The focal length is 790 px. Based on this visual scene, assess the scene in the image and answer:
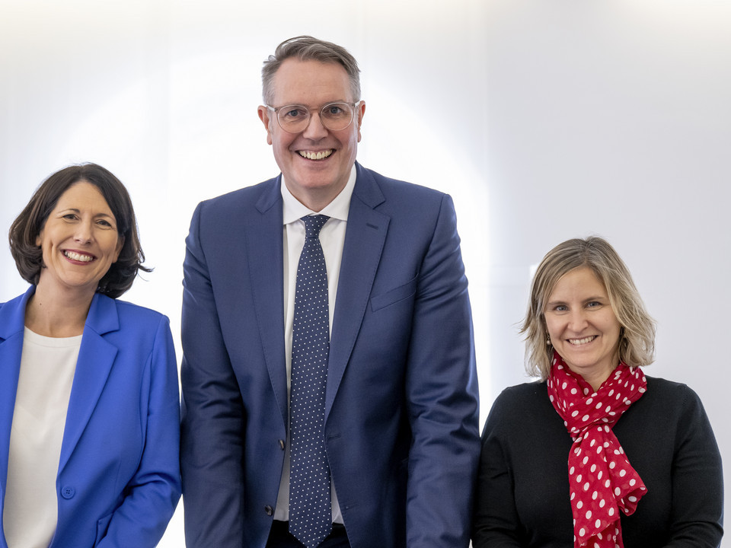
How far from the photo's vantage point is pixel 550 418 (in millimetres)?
2070

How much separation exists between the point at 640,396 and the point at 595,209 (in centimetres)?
177

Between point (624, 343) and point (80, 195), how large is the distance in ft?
4.73

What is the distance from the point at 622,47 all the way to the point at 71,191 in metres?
2.70

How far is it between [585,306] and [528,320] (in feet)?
0.57

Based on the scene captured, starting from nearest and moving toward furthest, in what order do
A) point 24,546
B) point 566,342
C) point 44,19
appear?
1. point 24,546
2. point 566,342
3. point 44,19

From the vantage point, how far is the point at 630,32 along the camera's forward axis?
3678 millimetres

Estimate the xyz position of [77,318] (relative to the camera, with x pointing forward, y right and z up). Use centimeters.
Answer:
(197, -73, -11)

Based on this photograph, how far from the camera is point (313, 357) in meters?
1.90

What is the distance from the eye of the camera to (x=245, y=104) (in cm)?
359

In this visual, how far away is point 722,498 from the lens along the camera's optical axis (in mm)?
1930

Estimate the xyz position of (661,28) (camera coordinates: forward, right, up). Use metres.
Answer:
(3.68, 1.35, 1.12)

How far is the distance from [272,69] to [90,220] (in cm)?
59

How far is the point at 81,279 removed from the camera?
190cm

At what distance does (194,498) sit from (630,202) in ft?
8.38

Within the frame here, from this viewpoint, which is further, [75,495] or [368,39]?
[368,39]

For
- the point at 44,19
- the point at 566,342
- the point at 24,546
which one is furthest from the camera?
the point at 44,19

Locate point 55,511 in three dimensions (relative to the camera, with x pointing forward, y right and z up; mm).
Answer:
(1792, -715, -549)

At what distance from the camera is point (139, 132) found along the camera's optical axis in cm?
354

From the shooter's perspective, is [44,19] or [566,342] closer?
[566,342]

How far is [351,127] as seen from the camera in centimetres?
195

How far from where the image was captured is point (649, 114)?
145 inches

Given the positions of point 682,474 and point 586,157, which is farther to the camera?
point 586,157
